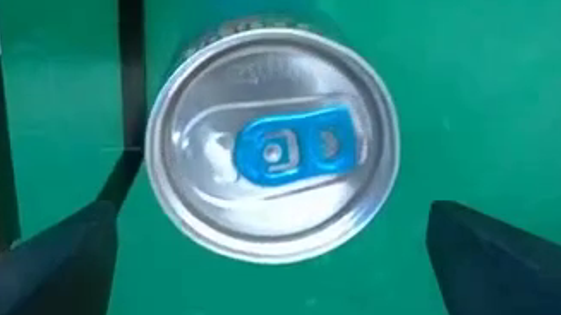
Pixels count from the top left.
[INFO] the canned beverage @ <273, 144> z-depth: 12 centimetres
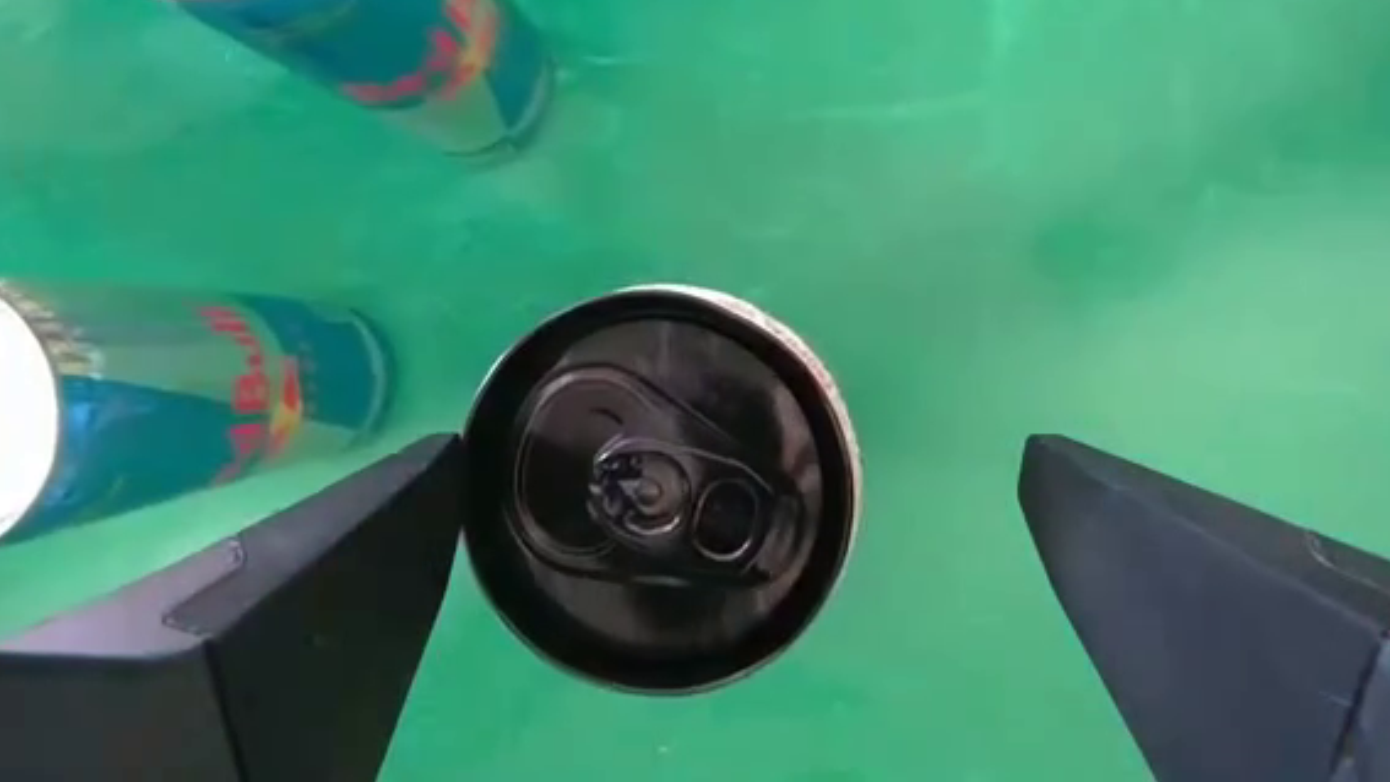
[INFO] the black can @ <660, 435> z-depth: 11 centimetres
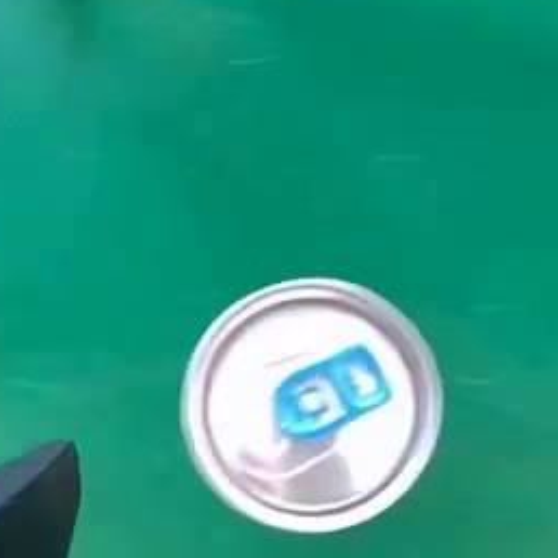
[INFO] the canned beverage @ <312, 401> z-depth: 15 centimetres
